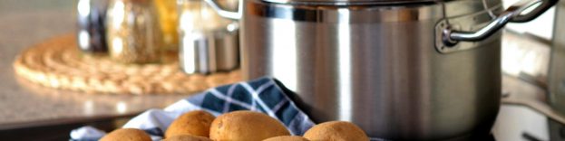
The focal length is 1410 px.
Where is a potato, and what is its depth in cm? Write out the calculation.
Location: (191, 124)
Edge pixels: (165, 132), (213, 119)
Span in the image = √((213 - 165)² + (132 - 119)²) = 50 px
Actual span ≈ 4.5 cm
Depth = focal length × actual span / span in the image = 1410 × 4.5 / 50 = 126.9 cm
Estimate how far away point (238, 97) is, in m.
1.394
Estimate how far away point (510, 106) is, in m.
1.504
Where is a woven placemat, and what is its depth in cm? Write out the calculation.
Location: (106, 72)
Edge pixels: (15, 61), (238, 79)
Span in the image = √((238 - 15)² + (79 - 61)²) = 224 px
Actual span ≈ 27.3 cm
Depth = focal length × actual span / span in the image = 1410 × 27.3 / 224 = 171.8 cm
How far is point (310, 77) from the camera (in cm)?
131.3
